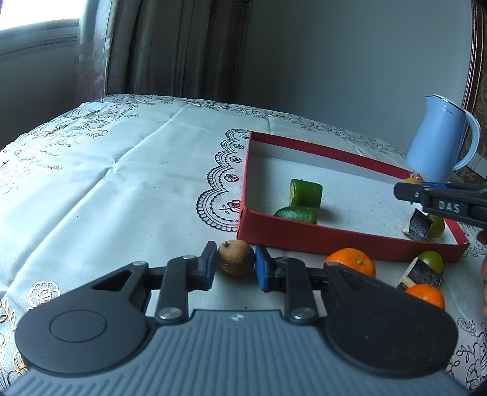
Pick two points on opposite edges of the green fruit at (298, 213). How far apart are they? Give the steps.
True size ≈ 3.5 cm
Edge pixels: (277, 210), (317, 216)
Apparent size = √((317 - 277)² + (216 - 210)²) = 40 px
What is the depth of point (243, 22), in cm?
103.1
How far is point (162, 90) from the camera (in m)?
0.78
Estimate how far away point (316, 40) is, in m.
0.96
